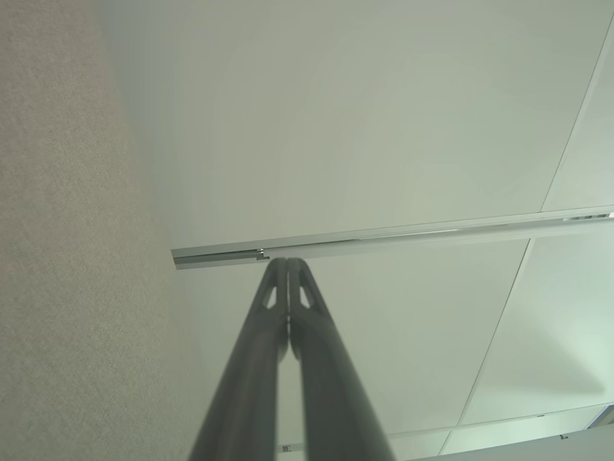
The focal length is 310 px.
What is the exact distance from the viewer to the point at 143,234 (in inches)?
13.74

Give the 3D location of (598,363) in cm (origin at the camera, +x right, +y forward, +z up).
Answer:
(112.6, 118.2, -51.2)

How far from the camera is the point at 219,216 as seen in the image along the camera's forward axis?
29.41 inches

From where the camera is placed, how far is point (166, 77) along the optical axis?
0.594 m

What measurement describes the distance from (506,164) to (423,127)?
0.794ft

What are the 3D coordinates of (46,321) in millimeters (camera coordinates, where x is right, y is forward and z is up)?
(-163, 182, -57)

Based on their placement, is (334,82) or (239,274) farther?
(239,274)

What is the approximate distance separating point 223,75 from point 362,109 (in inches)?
11.41

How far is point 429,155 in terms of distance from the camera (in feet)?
2.422

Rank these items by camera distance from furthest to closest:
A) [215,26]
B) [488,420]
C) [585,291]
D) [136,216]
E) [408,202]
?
[488,420] > [585,291] > [408,202] > [215,26] > [136,216]

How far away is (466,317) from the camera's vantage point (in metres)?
0.999

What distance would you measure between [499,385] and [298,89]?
127.7 cm

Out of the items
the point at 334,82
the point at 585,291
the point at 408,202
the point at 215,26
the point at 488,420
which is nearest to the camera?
the point at 215,26

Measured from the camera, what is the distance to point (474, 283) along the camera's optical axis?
0.938 metres

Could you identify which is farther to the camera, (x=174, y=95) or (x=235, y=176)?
(x=235, y=176)

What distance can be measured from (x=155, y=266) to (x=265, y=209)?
41.0 cm

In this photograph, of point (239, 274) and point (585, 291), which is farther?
point (585, 291)

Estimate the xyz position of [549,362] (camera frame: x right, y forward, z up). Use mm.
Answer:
(900, 1145, -487)

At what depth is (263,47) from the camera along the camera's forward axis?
23.52 inches

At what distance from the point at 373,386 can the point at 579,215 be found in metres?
0.815

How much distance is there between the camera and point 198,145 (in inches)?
26.07

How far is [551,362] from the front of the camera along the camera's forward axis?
3.758ft

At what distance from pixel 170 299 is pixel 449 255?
0.753 metres
